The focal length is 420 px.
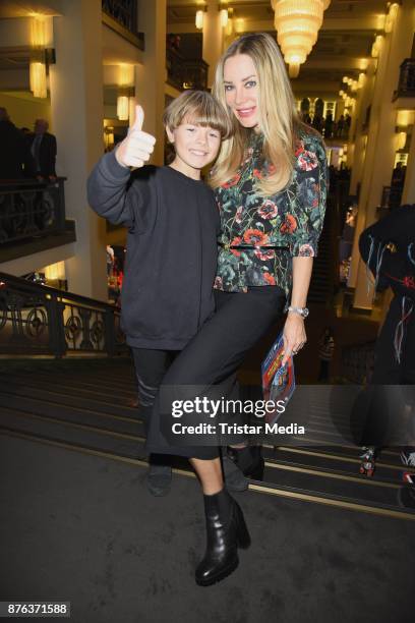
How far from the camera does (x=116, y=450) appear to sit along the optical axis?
2.16 m

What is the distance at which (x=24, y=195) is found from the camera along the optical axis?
649 centimetres

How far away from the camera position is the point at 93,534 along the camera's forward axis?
161cm

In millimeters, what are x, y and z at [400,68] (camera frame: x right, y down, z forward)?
(5752, -7240, 12508)

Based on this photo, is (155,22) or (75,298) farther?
(155,22)

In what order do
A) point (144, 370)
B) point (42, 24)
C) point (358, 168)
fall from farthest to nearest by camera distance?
point (358, 168), point (42, 24), point (144, 370)

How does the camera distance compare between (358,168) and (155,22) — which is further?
(358,168)

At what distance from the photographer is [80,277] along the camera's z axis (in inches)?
305

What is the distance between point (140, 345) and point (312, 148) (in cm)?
100

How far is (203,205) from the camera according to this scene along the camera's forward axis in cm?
159

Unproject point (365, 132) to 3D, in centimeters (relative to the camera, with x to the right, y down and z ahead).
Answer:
(656, -740, 1738)

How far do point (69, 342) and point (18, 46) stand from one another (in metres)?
5.46

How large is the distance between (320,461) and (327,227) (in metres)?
18.5

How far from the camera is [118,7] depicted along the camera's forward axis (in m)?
8.42

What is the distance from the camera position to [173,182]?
1.53m

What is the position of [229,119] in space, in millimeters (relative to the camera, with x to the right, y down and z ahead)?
(83, -731, 1599)

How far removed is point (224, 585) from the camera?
1438 mm

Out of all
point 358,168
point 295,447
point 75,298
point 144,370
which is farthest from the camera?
point 358,168

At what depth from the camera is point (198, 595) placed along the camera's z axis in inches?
55.4

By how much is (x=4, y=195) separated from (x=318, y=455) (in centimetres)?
590

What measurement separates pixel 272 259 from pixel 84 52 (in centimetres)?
684

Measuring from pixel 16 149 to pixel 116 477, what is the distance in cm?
589

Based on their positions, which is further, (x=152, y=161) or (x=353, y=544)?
(x=152, y=161)
